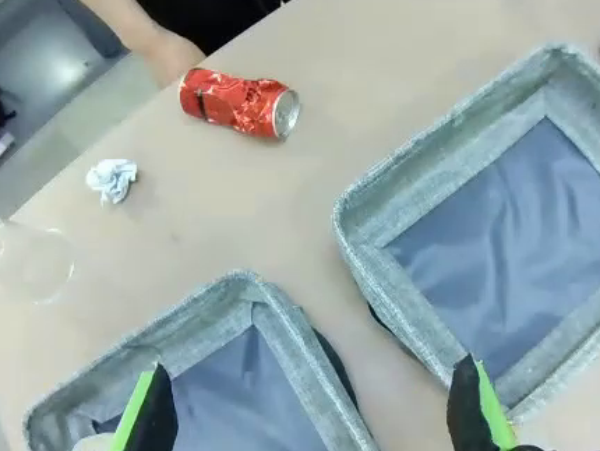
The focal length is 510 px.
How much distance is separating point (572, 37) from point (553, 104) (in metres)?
0.109

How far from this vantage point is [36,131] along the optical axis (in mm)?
1772

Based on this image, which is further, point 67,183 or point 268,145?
point 67,183

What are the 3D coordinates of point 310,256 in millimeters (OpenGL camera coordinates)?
(10, -29, -480)

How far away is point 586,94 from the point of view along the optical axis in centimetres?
42.3

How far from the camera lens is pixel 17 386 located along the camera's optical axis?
1.692ft

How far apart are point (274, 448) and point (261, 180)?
0.263 meters

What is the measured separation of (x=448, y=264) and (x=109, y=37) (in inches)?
70.48

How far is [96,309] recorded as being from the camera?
1.704ft

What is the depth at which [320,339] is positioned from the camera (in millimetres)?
444

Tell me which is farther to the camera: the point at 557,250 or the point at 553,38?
the point at 553,38

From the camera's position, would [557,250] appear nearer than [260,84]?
Yes

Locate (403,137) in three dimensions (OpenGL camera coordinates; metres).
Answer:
(0.104, 0.088, -0.494)

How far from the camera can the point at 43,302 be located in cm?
54.0

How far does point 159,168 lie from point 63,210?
0.139 metres

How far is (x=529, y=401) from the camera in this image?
33.0 cm

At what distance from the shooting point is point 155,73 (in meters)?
0.669
